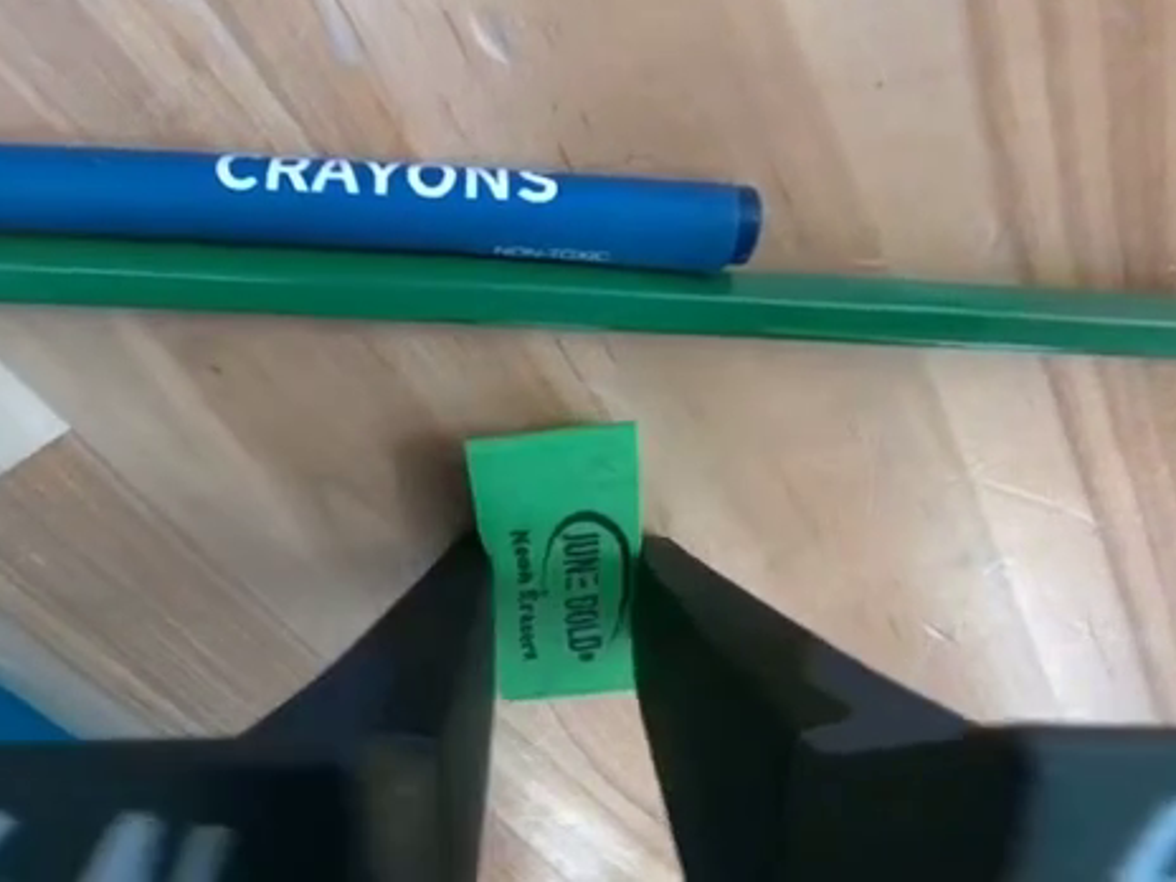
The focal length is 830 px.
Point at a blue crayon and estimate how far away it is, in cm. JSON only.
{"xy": [302, 193], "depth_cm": 7.3}
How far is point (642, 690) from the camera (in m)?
0.095
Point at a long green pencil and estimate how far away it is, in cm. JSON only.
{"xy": [528, 302], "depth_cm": 8.0}
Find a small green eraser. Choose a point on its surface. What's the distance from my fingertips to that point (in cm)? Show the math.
Where the fingertips would meet: pixel (569, 569), depth: about 10.9 cm
Small green eraser: pixel (558, 558), depth: about 9.5 cm
Ahead = object depth - fingertip depth = 9.5 - 10.9 = -1.4 cm
Right of the fingertips: about -0.3 cm
Down from the fingertips: about -0.4 cm
Straight-line distance = sqrt(ahead^2 + right^2 + down^2) = sqrt((-1.4)^2 + (-0.3)^2 + (-0.4)^2) = 1.5 cm
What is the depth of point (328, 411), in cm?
8.9
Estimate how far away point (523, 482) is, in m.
0.091
